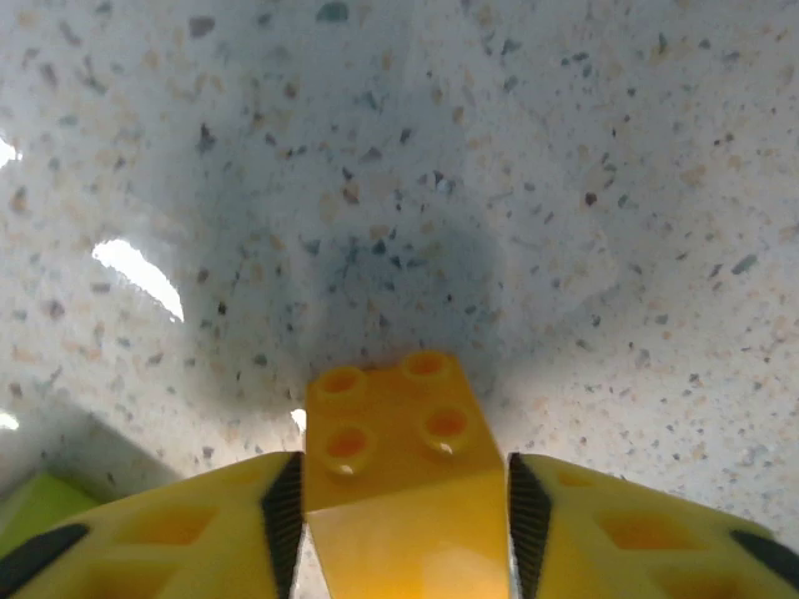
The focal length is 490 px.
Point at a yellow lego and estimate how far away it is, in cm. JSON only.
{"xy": [403, 477], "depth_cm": 7.5}
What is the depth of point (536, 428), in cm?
11.5
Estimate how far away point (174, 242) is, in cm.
8.1
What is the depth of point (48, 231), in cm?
7.7
